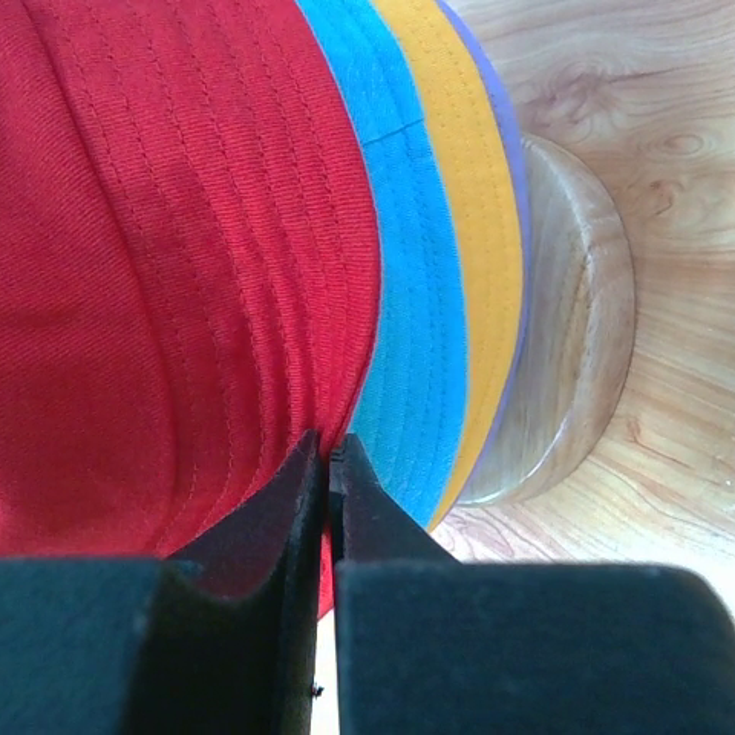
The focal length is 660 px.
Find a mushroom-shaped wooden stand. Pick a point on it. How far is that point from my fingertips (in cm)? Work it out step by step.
Where the fingertips would meet: at (333, 450), depth ≈ 14.9 cm
Mushroom-shaped wooden stand: at (567, 322), depth ≈ 23.2 cm
Forward = object depth - fingertip depth = 23.2 - 14.9 = 8.3 cm
Right of the fingertips ≈ 7.9 cm
Down from the fingertips ≈ -3.4 cm
Distance = √(forward² + right² + down²) = √(8.3² + 7.9² + (-3.4)²) = 12.0 cm
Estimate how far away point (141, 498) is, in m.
0.145
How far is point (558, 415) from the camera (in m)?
0.235
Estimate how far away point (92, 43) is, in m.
0.130
